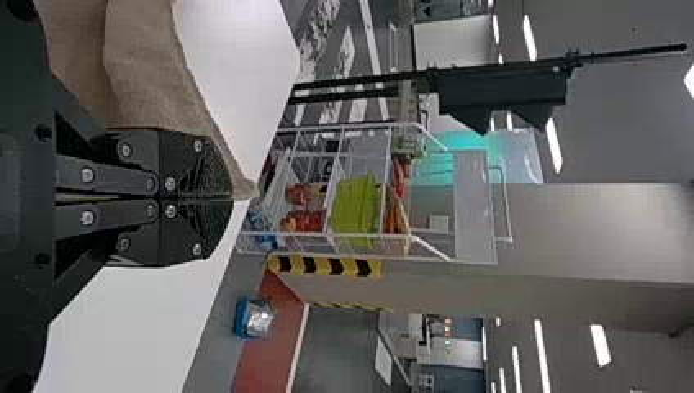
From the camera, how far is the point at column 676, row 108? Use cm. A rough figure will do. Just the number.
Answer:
241
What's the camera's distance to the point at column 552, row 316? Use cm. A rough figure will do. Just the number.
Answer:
248
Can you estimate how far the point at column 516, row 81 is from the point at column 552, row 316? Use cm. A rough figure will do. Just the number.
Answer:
164
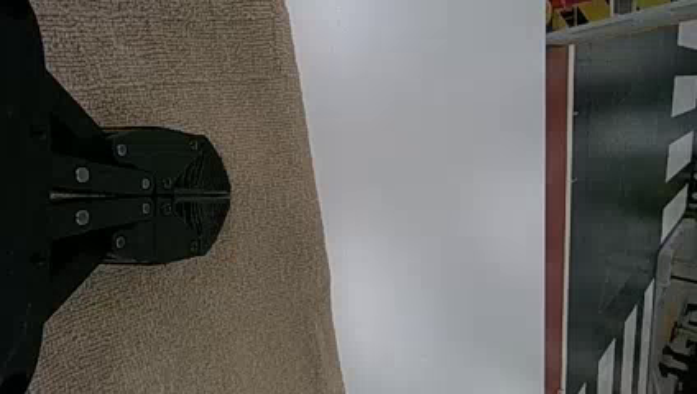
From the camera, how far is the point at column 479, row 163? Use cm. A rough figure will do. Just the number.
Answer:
38
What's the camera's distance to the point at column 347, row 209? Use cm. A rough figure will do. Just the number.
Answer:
27
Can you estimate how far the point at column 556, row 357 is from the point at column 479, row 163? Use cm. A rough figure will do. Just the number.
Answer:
317
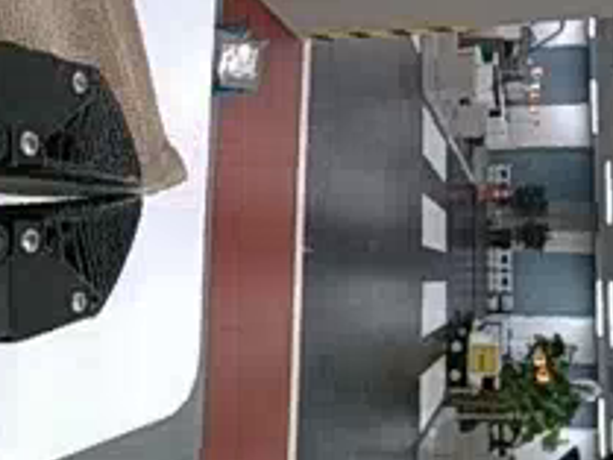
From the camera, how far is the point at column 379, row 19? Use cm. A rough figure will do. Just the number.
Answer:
270
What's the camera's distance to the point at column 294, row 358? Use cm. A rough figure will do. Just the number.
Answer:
305
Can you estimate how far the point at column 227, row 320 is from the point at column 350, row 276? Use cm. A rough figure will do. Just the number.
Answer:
163
